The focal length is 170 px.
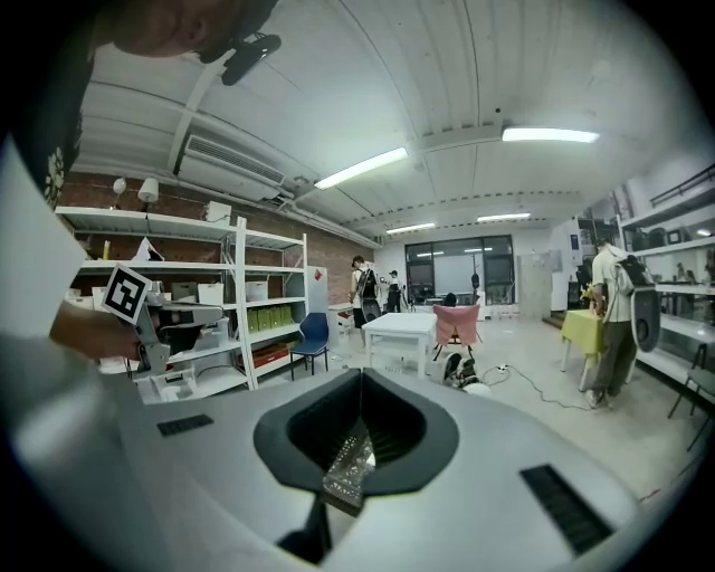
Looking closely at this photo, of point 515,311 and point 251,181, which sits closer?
point 251,181

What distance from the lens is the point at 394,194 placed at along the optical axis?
2972 mm

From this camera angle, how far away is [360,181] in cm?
249.5

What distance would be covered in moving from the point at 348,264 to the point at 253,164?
3.32 metres

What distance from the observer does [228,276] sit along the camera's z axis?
1949 millimetres

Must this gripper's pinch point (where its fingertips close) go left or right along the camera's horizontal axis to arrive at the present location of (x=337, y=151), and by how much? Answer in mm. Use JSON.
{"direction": "left", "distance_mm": 298}

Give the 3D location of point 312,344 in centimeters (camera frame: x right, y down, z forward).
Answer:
(-64.5, 74.6, 207.2)

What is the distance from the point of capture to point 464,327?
201.3 cm

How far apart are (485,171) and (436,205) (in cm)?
133.0

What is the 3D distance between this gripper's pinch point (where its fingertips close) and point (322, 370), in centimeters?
242.5

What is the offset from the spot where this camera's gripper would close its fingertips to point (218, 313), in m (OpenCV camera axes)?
(-0.228, -0.010, 0.118)

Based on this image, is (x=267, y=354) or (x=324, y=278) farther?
(x=324, y=278)

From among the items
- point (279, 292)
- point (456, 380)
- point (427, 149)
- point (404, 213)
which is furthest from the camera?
point (404, 213)

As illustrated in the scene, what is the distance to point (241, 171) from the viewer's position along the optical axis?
159.2 cm

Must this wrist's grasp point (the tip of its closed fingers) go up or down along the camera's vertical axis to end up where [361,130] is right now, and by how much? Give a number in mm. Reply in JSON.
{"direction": "up", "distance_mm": 1781}

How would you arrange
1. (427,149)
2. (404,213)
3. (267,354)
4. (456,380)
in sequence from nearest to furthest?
1. (456,380)
2. (427,149)
3. (267,354)
4. (404,213)

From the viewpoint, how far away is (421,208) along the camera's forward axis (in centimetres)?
343.6

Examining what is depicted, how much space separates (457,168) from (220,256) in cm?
364.0

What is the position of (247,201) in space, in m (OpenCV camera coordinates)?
(-1.688, -1.262, 2.045)

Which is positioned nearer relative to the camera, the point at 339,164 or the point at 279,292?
the point at 339,164

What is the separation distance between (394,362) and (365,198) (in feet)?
9.79

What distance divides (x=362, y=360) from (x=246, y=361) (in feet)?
5.35

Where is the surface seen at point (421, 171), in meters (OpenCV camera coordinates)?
(0.916, -1.780, 2.212)

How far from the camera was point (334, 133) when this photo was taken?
1476 mm

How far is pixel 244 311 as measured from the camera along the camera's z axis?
64.59 inches

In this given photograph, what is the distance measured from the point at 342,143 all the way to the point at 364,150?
302mm

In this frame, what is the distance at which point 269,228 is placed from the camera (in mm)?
2587
